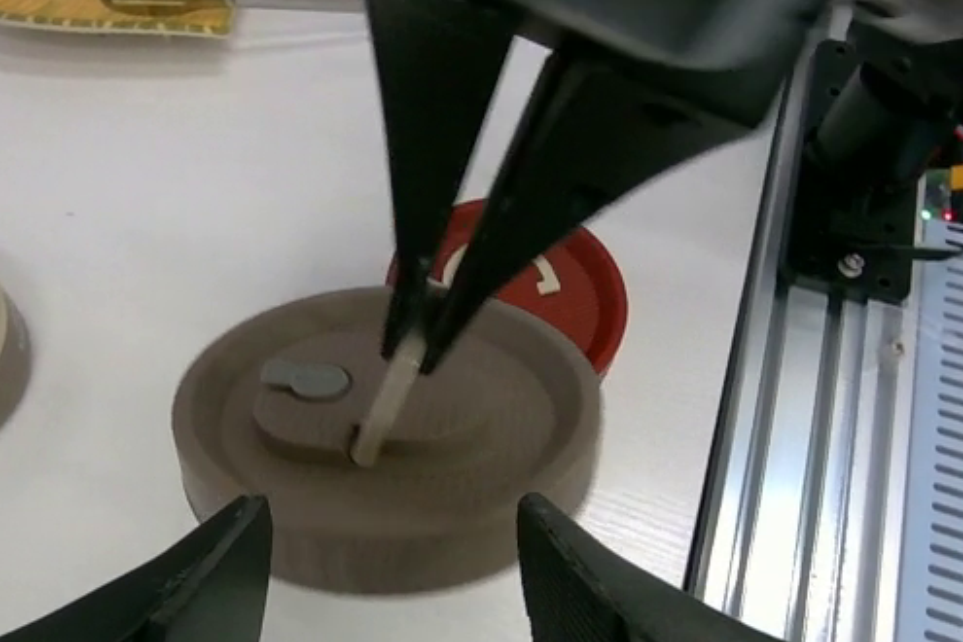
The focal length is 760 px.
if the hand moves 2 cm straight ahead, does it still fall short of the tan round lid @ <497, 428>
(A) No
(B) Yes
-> (B) Yes
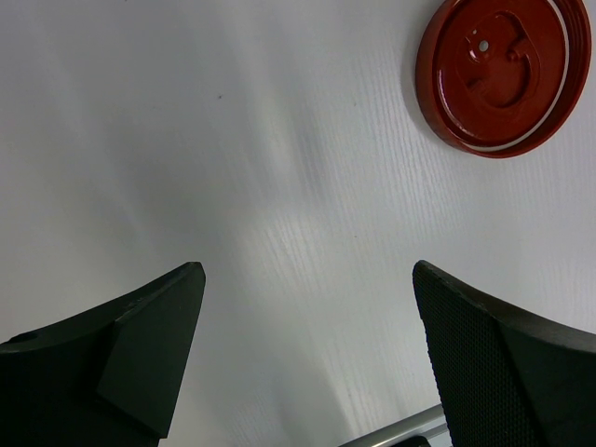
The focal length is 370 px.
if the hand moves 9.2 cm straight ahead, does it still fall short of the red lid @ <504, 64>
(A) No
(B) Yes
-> (B) Yes
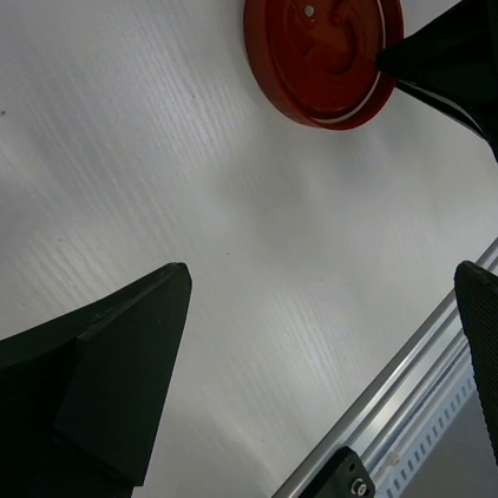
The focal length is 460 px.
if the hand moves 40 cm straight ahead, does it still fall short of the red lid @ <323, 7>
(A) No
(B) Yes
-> (A) No
